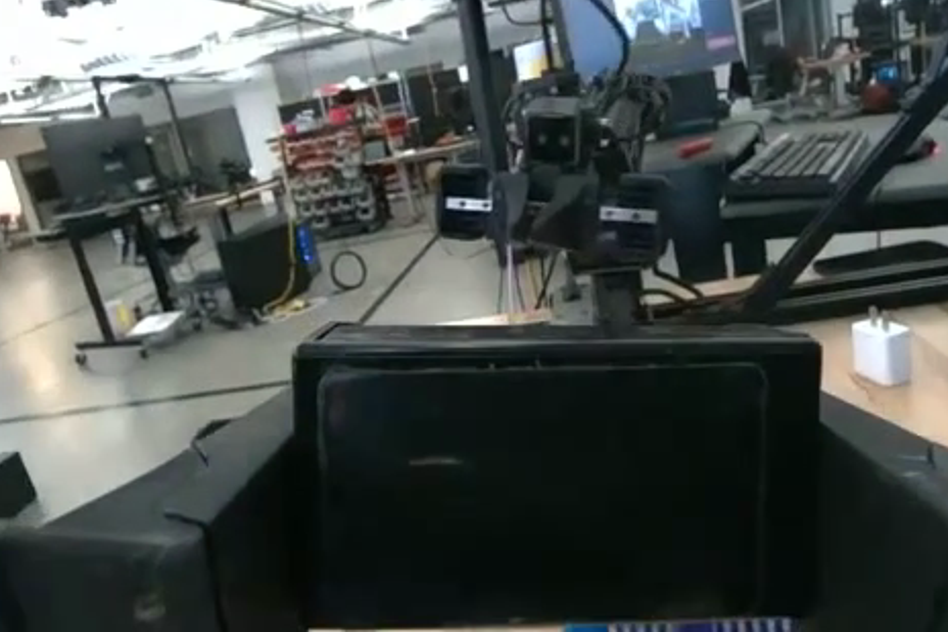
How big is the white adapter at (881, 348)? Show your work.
Actual size ≈ 5.7 cm
Endpoints: (881, 313), (881, 383)
Apparent size = 383 - 313 = 70 px
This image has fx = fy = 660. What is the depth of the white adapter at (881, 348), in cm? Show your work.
Depth = focal length · actual size / apparent size = 660 · 5.7 / 70 = 53.7 cm
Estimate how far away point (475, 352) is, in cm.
7.5
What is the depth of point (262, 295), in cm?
396.6
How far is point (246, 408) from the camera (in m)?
2.888
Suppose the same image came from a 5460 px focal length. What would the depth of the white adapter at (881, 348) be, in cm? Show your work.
Depth = focal length · actual size / apparent size = 5460 · 5.7 / 70 = 444.6 cm
